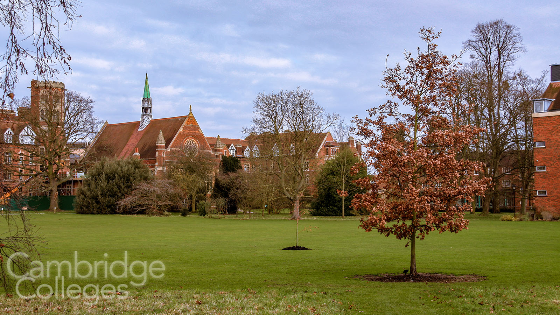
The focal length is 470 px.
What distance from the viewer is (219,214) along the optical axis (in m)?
43.8

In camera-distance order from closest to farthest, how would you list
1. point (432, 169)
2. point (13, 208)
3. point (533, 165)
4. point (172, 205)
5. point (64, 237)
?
point (13, 208)
point (432, 169)
point (64, 237)
point (533, 165)
point (172, 205)

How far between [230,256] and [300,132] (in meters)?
27.0

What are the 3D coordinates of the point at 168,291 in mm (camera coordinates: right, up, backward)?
(-2276, -2718, -9625)

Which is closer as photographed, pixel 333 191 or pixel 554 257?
pixel 554 257

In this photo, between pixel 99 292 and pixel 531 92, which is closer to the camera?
pixel 99 292

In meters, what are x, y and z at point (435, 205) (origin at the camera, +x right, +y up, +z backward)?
(3.76, -1.15, -11.40)

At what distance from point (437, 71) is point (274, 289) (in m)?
6.89

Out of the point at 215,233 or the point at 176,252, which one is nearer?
the point at 176,252

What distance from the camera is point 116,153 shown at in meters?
76.9

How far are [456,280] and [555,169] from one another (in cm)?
3085

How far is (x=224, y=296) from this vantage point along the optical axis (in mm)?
9016

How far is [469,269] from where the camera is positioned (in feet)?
41.7

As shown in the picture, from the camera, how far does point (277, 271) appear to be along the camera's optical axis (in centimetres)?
1263

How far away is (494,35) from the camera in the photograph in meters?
41.9

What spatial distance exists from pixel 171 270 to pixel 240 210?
146ft

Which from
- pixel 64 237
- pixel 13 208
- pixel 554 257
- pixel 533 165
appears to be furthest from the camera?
pixel 533 165

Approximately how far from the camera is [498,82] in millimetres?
40875

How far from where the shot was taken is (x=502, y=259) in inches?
567

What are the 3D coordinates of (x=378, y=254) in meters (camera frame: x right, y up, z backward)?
(3.41, -3.34, -16.33)

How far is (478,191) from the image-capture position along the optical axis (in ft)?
36.9

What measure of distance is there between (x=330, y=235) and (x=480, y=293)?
1473cm

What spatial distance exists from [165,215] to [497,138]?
30834 mm
